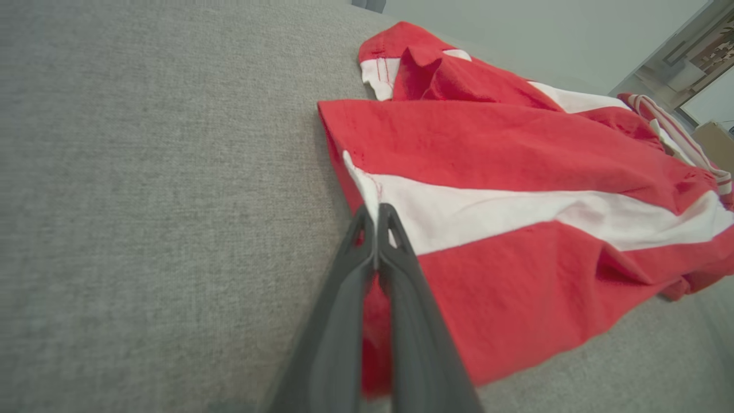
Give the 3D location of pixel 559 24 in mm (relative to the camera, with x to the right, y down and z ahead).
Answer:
(511, -460, 718)

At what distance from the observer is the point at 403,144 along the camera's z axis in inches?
5.50

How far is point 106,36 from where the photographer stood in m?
0.128

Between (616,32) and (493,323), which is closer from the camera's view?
(493,323)

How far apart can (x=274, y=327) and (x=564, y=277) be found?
122 mm

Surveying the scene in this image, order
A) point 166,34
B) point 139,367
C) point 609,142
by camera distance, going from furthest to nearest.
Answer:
1. point 609,142
2. point 166,34
3. point 139,367

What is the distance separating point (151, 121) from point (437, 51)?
157 mm

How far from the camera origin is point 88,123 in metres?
0.100

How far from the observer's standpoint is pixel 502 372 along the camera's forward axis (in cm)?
9.2

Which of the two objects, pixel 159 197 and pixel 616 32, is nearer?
pixel 159 197

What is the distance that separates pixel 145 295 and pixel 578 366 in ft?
0.568

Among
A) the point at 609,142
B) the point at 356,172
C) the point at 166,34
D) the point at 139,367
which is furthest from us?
the point at 609,142

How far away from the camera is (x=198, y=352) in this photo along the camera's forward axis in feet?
0.254

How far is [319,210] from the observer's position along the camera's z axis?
4.50 inches

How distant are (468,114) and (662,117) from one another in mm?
352

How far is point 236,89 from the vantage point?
0.445 ft

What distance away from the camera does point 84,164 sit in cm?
9.2

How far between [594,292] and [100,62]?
0.242 meters

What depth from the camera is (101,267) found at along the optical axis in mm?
79

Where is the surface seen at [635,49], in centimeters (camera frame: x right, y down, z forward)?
(88.4, -48.8, 87.0)

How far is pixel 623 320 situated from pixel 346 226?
0.536ft

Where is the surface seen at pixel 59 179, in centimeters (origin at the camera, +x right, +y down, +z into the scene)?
(-10.1, -0.6, 8.6)

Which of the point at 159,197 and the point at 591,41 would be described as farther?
the point at 591,41
